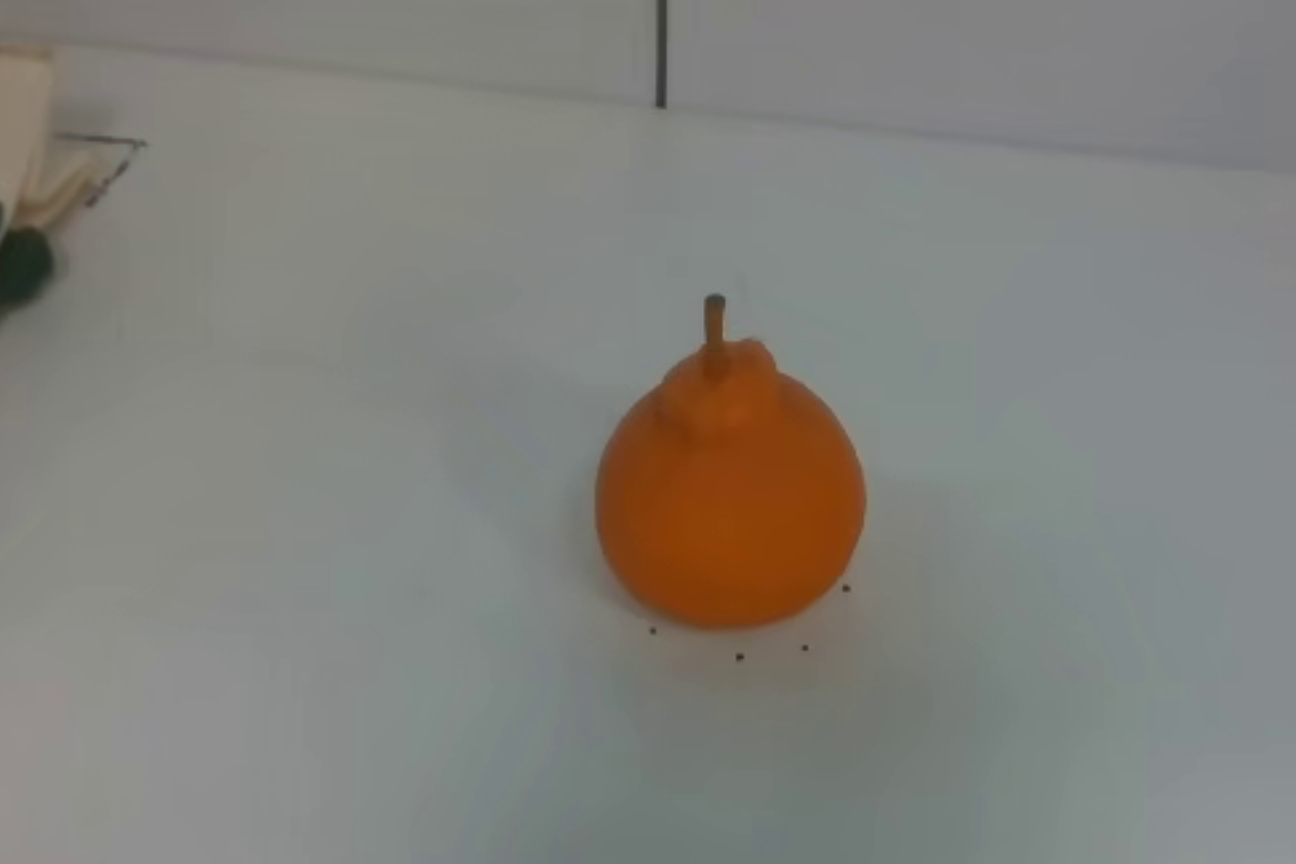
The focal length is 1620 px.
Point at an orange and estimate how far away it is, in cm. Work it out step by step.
Pixel: (729, 500)
Edges: (626, 590), (821, 400)
Span in the image = √((821 - 626)² + (590 - 400)²) = 272 px
Physical span ≈ 7.6 cm
Depth = focal length × physical span / span in the image = 1620 × 7.6 / 272 = 45.3 cm
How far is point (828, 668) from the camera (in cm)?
46.9
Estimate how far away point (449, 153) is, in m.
0.631
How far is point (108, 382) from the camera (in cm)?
53.6
